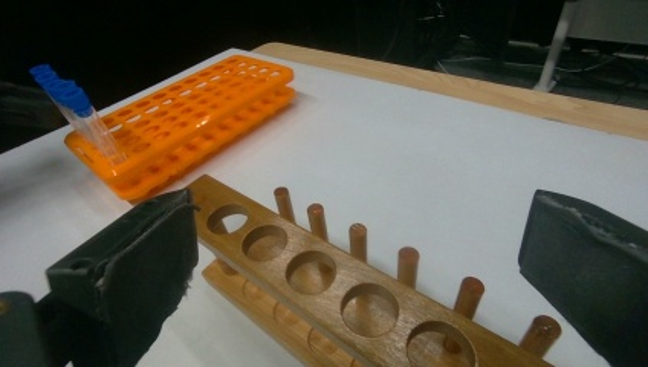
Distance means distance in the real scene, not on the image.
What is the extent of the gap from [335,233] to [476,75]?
70.50 inches

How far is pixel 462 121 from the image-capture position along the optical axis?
36.5 cm

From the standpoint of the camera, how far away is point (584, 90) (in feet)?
4.899

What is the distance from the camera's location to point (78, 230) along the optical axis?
31.5 centimetres

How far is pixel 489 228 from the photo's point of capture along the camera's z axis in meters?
0.256

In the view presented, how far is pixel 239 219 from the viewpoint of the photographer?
11.74 inches

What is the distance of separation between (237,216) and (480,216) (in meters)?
0.207

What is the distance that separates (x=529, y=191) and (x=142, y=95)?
0.551 metres

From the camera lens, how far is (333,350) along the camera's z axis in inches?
7.44

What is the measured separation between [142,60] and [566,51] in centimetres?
201.6

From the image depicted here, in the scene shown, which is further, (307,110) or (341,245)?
(307,110)

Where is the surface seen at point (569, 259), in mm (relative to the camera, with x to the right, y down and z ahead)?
(53, 16, 71)

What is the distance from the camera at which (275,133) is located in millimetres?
396

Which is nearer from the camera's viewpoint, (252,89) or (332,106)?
(252,89)

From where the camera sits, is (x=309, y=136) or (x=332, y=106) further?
(x=332, y=106)

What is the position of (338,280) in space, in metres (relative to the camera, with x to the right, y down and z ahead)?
(0.006, 0.042, 0.143)

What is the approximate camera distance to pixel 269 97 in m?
0.411

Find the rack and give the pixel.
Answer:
[321,282]
